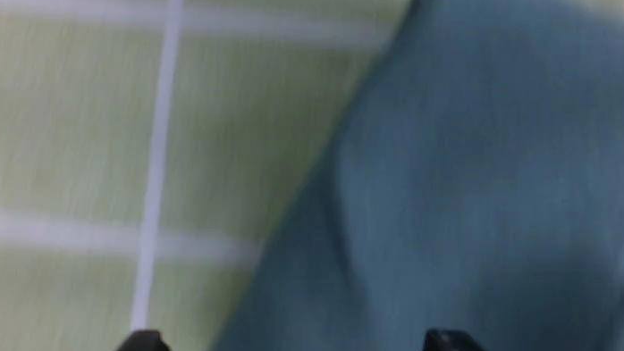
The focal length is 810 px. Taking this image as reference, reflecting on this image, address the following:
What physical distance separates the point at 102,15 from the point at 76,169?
2.8 centimetres

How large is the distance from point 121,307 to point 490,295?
6.6 centimetres

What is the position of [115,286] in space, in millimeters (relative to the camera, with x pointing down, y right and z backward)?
(19, -34, -140)

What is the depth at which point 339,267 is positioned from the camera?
0.14m

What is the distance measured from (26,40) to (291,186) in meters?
0.05

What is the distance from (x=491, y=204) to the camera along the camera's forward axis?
14.7cm

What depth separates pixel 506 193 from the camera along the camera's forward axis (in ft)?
0.48

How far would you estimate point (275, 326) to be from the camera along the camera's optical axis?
5.66 inches

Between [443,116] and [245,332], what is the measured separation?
0.05 meters

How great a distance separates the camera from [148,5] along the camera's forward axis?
14.5 cm

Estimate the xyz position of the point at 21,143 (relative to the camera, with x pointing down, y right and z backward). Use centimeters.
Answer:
(-0.6, -5.2, -14.2)

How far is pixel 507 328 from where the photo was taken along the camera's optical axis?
0.15 meters

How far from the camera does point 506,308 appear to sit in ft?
0.48

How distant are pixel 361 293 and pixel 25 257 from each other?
2.35 inches

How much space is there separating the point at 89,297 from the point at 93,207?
0.02 meters

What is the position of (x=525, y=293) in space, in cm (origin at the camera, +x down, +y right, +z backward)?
(2.1, 3.8, -14.7)

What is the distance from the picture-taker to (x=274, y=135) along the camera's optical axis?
145mm

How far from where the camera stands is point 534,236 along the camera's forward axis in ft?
0.48
